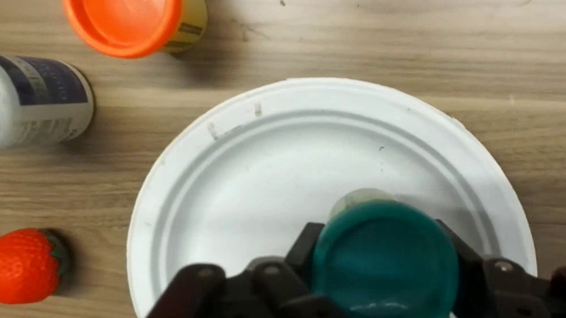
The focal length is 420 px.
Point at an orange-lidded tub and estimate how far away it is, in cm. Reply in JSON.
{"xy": [121, 11], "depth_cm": 17.7}
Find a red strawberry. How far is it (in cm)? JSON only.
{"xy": [13, 267], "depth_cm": 23.0}
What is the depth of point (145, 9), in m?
0.174
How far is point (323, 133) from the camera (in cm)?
21.7
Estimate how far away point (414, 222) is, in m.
0.138
